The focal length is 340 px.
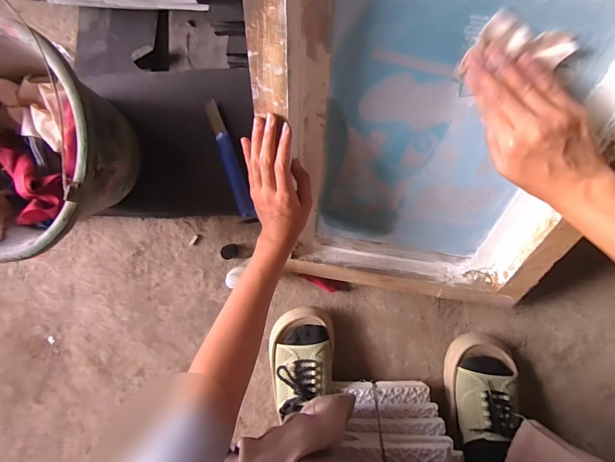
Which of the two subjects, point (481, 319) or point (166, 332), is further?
point (166, 332)

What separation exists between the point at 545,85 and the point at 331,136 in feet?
0.67

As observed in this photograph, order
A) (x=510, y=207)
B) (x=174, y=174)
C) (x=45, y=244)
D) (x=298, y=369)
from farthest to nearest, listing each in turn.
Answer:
(x=174, y=174) → (x=298, y=369) → (x=510, y=207) → (x=45, y=244)

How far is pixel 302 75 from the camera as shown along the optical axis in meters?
0.34

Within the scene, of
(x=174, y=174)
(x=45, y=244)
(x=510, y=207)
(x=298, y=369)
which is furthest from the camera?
(x=174, y=174)

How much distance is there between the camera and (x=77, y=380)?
0.64 metres

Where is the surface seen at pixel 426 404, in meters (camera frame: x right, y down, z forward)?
(0.175, 0.256, 0.500)

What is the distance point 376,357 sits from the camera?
1.857 ft

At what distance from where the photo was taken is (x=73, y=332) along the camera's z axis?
24.27 inches

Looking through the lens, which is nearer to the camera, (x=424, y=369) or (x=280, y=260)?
(x=280, y=260)

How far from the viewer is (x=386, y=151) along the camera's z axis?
1.289 ft

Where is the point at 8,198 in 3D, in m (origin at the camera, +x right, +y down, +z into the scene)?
(-0.394, -0.043, 0.446)

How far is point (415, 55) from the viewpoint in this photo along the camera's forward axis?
12.35 inches

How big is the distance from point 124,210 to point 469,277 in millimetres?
541

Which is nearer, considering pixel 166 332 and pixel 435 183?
pixel 435 183

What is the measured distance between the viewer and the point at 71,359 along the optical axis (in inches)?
24.98

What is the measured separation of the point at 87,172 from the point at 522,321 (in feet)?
2.07

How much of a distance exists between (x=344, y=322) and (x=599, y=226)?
371 millimetres

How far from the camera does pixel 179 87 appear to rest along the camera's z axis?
0.51 meters

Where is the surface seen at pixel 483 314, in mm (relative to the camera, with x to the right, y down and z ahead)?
(284, 134, 546)

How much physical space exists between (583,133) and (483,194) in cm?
13.4

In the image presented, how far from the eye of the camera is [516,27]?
0.935 feet

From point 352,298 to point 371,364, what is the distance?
0.12 metres
